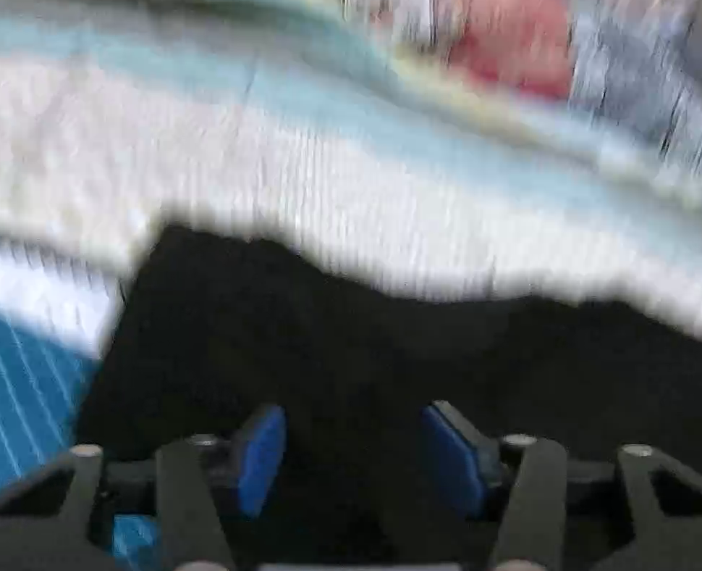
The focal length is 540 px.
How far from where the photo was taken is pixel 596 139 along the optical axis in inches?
31.08

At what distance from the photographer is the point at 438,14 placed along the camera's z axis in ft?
2.257

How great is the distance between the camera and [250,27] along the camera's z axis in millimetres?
627

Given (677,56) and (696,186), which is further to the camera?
(677,56)

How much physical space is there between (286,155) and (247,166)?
0.047 m

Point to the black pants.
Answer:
(420,372)

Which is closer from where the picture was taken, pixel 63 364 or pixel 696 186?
pixel 63 364

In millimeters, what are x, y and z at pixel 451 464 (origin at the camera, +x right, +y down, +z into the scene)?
(21, 38, 109)

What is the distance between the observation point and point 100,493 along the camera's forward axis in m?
0.078

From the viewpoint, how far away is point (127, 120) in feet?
1.310

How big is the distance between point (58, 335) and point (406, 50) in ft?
2.022

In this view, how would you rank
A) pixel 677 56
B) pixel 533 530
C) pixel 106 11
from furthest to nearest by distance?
1. pixel 677 56
2. pixel 106 11
3. pixel 533 530

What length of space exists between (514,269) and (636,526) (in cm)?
39.0

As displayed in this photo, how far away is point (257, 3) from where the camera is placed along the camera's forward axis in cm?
61.6

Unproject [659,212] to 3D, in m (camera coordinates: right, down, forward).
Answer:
(0.450, -0.107, 0.692)

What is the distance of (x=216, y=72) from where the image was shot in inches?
20.69

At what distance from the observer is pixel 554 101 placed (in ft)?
2.622

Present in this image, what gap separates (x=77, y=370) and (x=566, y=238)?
1.519 feet
